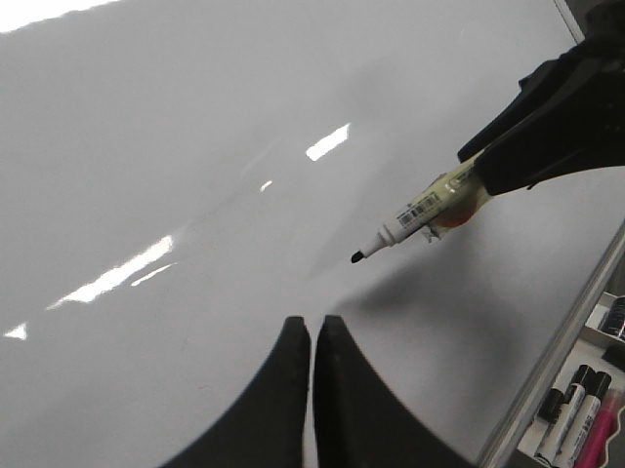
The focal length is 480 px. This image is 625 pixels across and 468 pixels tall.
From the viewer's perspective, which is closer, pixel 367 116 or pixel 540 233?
pixel 367 116

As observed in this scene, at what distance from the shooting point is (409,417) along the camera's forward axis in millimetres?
74

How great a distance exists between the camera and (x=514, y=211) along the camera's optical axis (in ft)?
1.309

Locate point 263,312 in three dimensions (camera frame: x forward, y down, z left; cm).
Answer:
(25.8, 5.3, 2.7)

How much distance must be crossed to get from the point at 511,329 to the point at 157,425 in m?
0.263

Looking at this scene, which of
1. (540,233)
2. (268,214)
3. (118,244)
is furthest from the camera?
(540,233)

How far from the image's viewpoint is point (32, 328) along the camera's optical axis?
0.667 feet

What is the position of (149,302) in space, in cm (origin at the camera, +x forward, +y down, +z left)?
(22.8, 4.2, 7.7)

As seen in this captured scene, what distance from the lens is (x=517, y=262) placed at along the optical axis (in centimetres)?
38.5

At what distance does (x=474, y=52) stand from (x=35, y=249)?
363mm

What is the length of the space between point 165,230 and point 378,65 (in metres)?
0.197

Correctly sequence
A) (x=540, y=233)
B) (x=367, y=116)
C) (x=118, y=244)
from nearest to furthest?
1. (x=118, y=244)
2. (x=367, y=116)
3. (x=540, y=233)

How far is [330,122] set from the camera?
0.306 meters

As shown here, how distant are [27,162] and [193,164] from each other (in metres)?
0.074

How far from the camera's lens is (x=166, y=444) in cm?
22.3

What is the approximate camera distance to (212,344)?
24.1 cm

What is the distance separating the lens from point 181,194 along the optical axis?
0.803 ft

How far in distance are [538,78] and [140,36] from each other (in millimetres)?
216

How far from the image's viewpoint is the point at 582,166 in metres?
0.228

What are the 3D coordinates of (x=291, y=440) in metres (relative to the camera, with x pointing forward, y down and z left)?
(0.066, 0.031, 0.003)

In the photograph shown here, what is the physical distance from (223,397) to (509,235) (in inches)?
10.27

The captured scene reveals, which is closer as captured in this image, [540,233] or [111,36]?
[111,36]
